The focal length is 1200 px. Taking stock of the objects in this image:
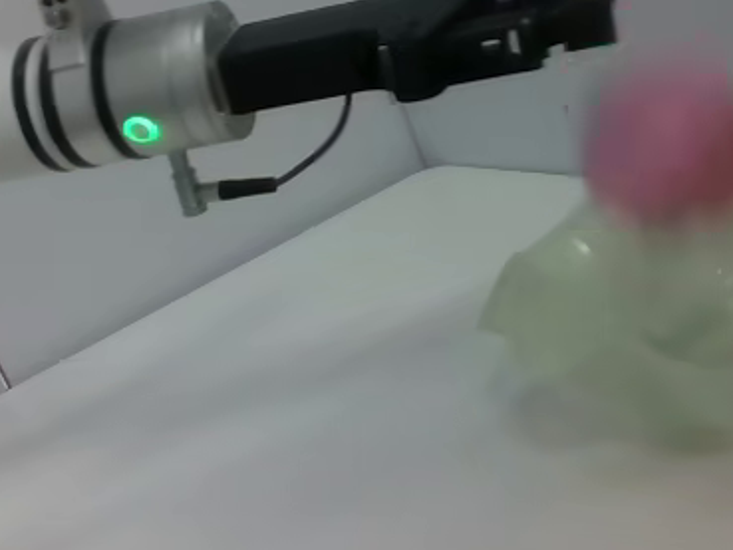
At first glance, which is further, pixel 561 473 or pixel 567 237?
pixel 567 237

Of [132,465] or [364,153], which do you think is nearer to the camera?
[132,465]

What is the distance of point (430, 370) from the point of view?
24.61 inches

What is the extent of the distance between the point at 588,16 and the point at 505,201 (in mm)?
390

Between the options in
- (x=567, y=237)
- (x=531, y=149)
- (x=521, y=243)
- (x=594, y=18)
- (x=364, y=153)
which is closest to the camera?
(x=594, y=18)

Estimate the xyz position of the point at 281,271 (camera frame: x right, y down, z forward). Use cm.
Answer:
(-6.2, -0.3, 87.4)

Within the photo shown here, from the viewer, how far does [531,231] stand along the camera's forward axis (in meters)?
0.756

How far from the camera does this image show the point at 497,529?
1.537 ft

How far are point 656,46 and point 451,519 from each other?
12.90 inches

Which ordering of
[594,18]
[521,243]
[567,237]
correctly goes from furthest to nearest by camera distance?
[521,243]
[567,237]
[594,18]

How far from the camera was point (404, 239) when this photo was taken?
83.8cm

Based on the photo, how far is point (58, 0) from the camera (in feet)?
1.589

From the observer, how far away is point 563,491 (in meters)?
0.475

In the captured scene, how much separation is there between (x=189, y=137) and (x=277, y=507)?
172 millimetres

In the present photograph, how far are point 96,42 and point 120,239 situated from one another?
1.336 feet

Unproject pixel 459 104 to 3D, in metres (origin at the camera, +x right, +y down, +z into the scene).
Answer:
(0.071, -0.129, 0.904)

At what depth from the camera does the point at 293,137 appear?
36.96 inches

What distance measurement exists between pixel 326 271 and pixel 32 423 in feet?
0.720

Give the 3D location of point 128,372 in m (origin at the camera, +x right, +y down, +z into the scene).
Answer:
(-0.156, 0.064, 0.790)

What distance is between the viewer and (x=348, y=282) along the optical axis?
796mm

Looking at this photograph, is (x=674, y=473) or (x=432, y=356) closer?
(x=674, y=473)

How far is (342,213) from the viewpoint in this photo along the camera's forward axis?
955 millimetres
